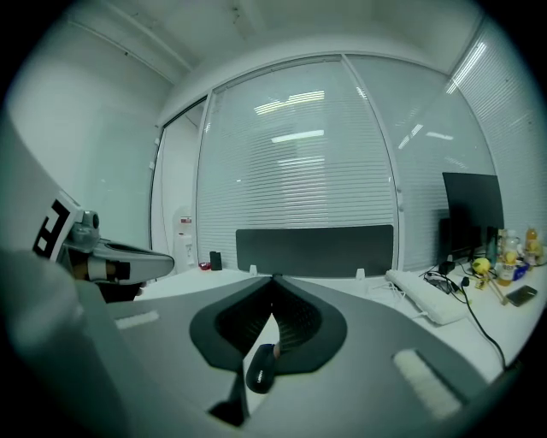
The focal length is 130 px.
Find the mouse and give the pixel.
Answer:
[259,369]

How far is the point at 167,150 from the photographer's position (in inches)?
61.68

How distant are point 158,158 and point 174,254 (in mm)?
1423

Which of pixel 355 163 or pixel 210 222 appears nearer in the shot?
pixel 355 163

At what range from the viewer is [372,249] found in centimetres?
48.5

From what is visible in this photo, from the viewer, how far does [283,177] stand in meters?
0.666

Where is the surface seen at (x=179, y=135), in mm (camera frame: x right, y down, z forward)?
(-1605, -1333, 1732)

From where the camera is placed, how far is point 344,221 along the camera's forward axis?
0.562 meters

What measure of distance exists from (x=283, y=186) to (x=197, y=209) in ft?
2.099

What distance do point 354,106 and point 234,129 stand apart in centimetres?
78.5

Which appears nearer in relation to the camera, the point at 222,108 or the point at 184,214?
the point at 222,108

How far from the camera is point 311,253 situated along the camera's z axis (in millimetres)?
573

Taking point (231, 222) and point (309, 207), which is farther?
point (231, 222)

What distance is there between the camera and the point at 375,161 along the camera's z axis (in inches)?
20.54

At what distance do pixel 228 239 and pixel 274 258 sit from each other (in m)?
0.316

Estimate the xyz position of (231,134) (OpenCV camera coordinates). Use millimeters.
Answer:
(-296, -550, 801)

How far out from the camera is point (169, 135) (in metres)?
1.562

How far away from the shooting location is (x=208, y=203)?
2.714ft
